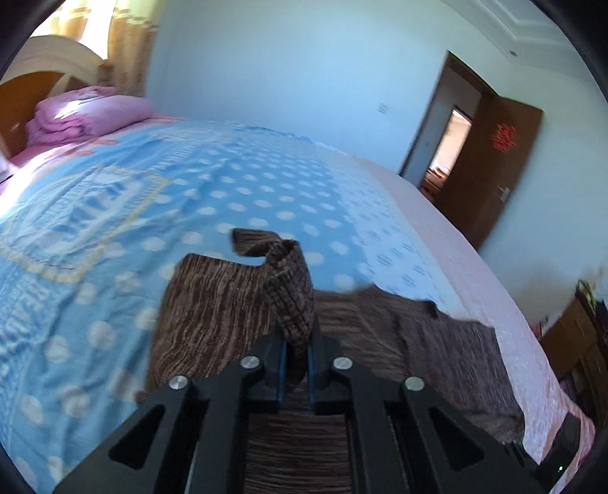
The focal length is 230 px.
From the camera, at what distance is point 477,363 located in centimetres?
23.6

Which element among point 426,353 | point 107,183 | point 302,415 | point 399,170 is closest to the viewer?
point 302,415

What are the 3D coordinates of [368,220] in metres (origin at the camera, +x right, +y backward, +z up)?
(0.157, -0.490, 0.085)

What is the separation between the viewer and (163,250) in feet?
0.846

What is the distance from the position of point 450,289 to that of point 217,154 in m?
0.645

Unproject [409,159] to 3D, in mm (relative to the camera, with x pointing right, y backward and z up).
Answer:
(1956, -3463, 1741)

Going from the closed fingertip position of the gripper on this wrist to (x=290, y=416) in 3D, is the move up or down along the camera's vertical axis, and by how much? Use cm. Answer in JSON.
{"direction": "down", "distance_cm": 8.9}

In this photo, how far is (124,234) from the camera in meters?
0.248

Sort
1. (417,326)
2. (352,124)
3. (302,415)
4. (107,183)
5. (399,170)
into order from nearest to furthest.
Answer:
(302,415) → (417,326) → (107,183) → (352,124) → (399,170)

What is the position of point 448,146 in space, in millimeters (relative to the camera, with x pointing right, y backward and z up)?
(2792, -3260, 2080)

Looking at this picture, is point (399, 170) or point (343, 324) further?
point (399, 170)

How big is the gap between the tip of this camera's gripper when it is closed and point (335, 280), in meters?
0.180

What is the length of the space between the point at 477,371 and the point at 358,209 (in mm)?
417

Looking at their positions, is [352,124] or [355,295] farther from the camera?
[352,124]

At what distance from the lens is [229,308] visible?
0.216 m

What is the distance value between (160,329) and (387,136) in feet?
7.607

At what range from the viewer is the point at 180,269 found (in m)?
0.242

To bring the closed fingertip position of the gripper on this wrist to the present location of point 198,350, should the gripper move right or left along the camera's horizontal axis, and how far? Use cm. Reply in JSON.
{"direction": "left", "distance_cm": 8.3}

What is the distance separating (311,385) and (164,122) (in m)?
1.176

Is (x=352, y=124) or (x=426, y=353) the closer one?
(x=426, y=353)

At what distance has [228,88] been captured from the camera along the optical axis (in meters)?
1.555

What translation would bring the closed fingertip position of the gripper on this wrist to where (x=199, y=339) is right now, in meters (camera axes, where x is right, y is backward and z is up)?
(-0.085, -0.052, -0.036)

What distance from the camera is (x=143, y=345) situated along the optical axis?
0.163 m

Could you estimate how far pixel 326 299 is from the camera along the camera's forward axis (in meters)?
0.262

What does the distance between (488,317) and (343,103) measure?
2.014m

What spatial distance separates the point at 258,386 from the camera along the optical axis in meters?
0.069

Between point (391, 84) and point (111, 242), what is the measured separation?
233.9 centimetres
